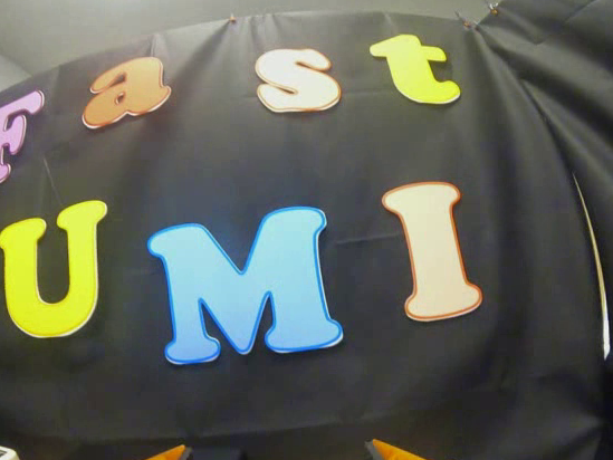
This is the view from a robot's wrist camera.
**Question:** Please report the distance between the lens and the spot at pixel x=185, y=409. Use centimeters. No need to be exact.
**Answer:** 59 centimeters

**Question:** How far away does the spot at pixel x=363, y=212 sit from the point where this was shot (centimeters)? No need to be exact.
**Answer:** 68 centimeters

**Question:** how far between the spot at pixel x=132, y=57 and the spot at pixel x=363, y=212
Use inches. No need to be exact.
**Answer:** 29 inches

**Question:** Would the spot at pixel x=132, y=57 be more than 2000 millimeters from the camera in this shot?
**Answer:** no

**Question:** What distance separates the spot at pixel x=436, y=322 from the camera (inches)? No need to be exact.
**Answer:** 25 inches

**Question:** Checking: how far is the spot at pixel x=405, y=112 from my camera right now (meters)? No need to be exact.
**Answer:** 0.73 meters

